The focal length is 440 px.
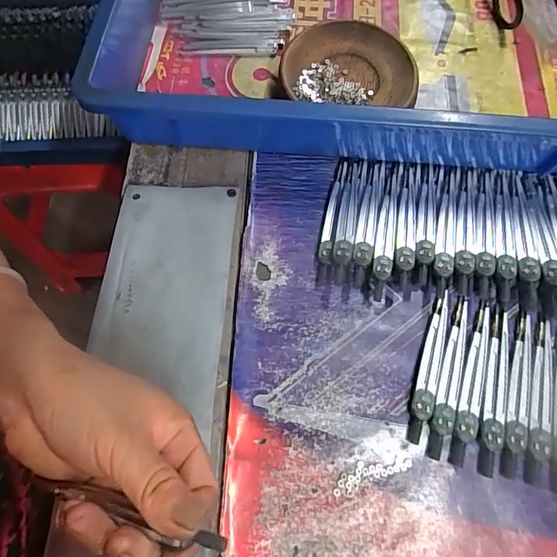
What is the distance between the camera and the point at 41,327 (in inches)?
9.94

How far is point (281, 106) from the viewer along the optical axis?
289 mm

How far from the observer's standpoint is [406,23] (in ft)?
1.31

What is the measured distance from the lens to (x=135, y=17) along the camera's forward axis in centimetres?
38.6

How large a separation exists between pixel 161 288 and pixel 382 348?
0.17 metres

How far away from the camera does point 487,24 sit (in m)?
0.40

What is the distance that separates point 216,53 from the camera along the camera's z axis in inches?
15.22

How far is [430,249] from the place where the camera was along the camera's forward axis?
32.8 centimetres

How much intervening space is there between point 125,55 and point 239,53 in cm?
10.4

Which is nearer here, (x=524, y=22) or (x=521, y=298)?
(x=521, y=298)

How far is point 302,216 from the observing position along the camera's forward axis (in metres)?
0.35

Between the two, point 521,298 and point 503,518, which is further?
point 521,298

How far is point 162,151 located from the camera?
36.7 cm

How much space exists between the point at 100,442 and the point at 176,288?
130mm

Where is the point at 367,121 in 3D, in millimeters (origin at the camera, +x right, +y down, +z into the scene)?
(61, -111, 292)

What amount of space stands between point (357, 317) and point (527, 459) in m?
0.14

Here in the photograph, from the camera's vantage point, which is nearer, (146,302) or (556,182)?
(146,302)

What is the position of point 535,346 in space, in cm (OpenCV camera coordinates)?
(18.2, 4.5, 32.8)

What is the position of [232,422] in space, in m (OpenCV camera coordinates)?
(-0.032, 0.093, 0.309)

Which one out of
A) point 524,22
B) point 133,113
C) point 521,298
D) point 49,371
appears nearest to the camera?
point 49,371

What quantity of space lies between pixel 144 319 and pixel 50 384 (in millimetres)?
104

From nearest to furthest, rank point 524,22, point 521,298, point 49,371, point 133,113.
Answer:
point 49,371 < point 133,113 < point 521,298 < point 524,22

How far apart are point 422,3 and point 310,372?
0.37 meters
